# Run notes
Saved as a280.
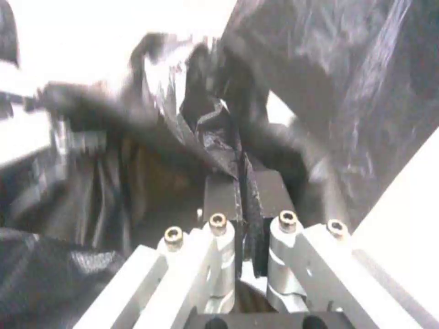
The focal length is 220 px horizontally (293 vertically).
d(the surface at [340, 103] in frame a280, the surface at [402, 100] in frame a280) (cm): 6.8
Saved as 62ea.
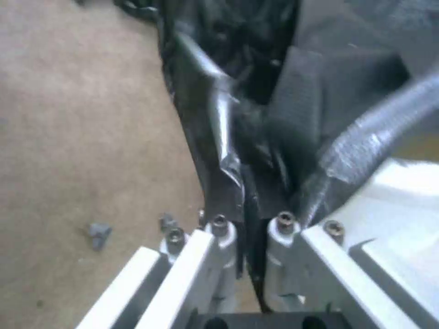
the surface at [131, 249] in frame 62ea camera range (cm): 50.6
